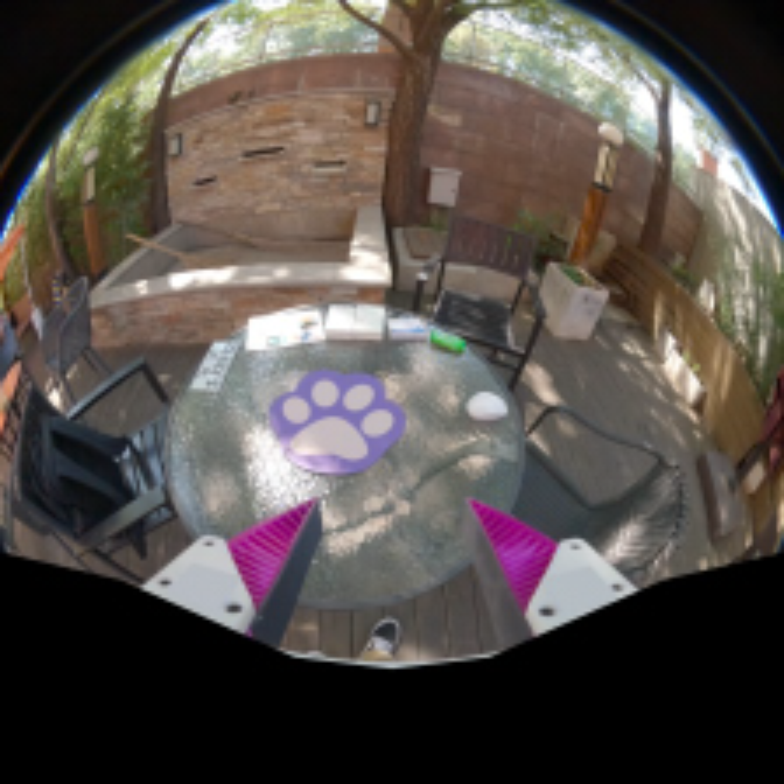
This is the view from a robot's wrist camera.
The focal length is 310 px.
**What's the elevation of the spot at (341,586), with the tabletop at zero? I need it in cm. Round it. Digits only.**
0

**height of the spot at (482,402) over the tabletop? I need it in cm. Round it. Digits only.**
3

